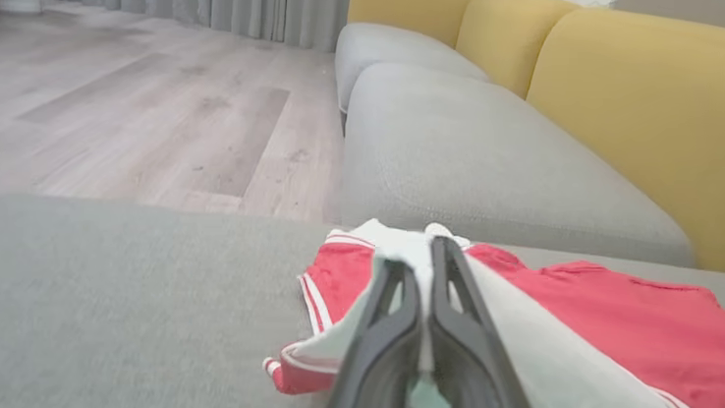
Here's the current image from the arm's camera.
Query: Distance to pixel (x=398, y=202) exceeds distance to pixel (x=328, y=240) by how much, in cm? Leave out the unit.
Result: 25.5
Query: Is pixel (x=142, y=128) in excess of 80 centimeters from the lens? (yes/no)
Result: yes
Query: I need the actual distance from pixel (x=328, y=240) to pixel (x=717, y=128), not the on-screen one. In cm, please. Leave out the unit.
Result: 77.4
